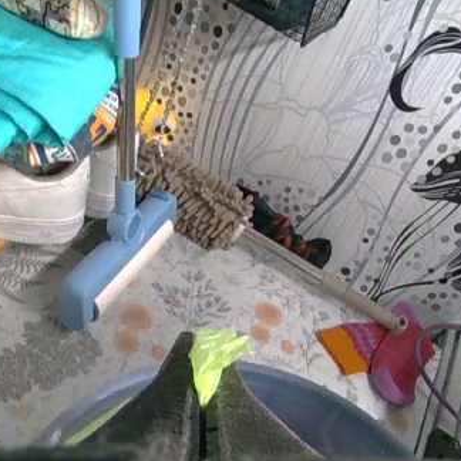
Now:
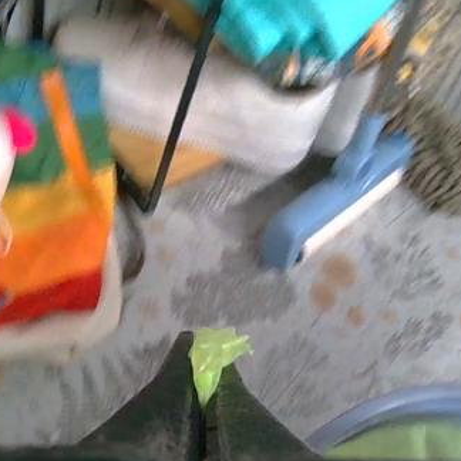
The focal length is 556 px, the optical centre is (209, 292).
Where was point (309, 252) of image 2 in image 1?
[105, 306]
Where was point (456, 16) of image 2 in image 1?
[188, 88]
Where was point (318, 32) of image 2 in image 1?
[46, 123]
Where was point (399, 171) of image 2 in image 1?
[170, 221]
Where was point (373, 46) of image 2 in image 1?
[102, 126]
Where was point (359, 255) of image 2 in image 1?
[152, 299]
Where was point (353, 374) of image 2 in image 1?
hidden
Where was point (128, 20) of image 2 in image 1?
out of view
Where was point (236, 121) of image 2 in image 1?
[8, 207]
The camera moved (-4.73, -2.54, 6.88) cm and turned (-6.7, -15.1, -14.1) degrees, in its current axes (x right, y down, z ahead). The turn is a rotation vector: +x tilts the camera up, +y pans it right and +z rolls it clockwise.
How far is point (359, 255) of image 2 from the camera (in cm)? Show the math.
In image 1: (152, 299)
Lens distortion: small
Corrected for the turn = (152, 299) rotated by (6.7, 15.1, 14.1) degrees = (306, 238)
Parallax in x = 306 − 359 = -53 px
Pixels from centre = 306 − 209 = 97 px
Depth = (focal length × move right − pixels from centre × move ahead) ÷ parallax = (556 × (-4.73) − 97 × 6.88) ÷ (-53) = (-2629.88 − 667.36) ÷ (-53) = -3297.24 ÷ (-53) = 62.2 cm
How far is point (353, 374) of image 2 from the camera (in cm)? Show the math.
In image 1: hidden, so can't triangulate
Depth by eye ≈ 54.1 cm
